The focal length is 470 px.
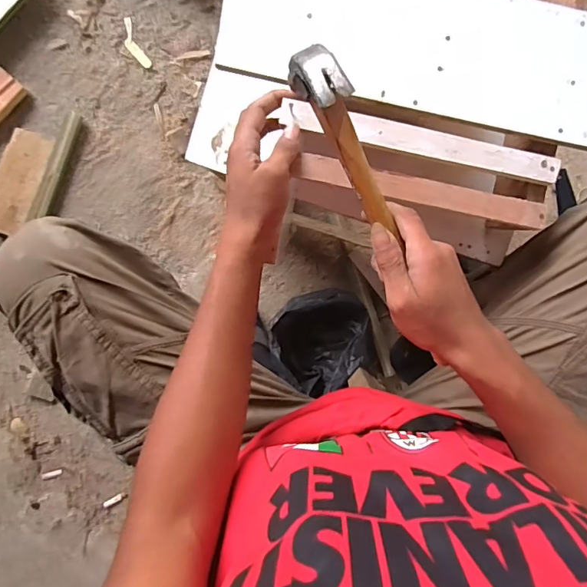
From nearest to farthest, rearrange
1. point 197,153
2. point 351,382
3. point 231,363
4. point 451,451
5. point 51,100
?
point 451,451 < point 231,363 < point 197,153 < point 351,382 < point 51,100

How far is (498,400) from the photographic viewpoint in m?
0.357

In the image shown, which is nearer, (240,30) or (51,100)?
(240,30)

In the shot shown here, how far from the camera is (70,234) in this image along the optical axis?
1.586 ft

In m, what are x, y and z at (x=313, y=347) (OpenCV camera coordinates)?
(0.043, 0.100, 0.842)

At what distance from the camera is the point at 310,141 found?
0.444 m

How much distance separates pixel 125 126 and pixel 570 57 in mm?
682

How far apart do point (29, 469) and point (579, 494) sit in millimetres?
845

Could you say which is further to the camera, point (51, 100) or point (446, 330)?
point (51, 100)

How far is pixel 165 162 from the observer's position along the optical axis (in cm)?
83.9

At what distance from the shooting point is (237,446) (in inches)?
15.77

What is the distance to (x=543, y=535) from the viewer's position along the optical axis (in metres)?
0.241

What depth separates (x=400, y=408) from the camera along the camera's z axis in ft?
1.511

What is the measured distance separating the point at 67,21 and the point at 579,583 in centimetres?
98.6

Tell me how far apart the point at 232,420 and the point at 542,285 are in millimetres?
344

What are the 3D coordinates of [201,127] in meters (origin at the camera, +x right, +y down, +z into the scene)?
(-0.109, -0.205, 0.599)

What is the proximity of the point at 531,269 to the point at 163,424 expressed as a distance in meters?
0.408

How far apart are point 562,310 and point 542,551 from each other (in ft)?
0.938

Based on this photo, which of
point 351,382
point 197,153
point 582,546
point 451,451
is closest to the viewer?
point 582,546

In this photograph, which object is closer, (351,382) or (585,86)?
(585,86)

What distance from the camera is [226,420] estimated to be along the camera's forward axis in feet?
1.286

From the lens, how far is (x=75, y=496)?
2.812 ft

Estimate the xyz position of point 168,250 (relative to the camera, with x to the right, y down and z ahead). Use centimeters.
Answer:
(-21.1, -7.4, 85.0)
